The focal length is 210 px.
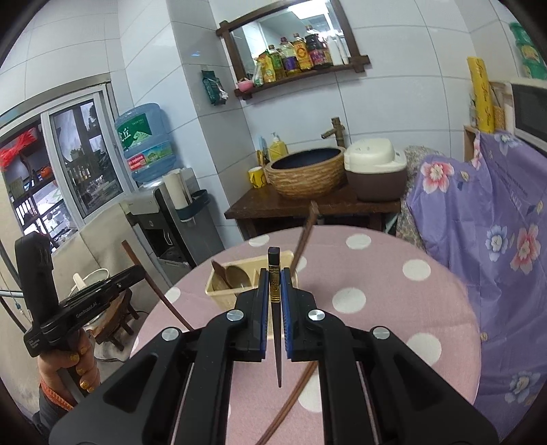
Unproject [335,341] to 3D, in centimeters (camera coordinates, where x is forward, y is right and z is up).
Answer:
(6.1, 2.1, -4.1)

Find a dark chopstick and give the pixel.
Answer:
(275, 284)

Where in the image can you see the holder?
(218, 287)

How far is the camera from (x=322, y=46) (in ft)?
2.332

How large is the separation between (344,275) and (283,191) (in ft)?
1.678

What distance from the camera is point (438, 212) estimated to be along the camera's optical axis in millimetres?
539

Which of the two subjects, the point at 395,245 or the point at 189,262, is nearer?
the point at 395,245

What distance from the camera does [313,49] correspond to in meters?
0.728

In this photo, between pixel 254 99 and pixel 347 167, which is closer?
pixel 347 167

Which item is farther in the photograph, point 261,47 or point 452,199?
point 261,47

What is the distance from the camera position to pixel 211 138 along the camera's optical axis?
92.4 cm

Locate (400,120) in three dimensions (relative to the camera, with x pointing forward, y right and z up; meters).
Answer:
(0.845, 0.645, 0.513)

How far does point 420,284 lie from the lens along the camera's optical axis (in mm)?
347

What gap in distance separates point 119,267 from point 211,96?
1.015m

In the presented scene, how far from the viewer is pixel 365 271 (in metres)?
0.439

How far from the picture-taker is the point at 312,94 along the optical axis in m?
0.958

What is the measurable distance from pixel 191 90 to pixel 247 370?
1054 mm

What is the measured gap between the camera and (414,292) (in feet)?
1.106

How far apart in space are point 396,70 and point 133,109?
1.274 metres
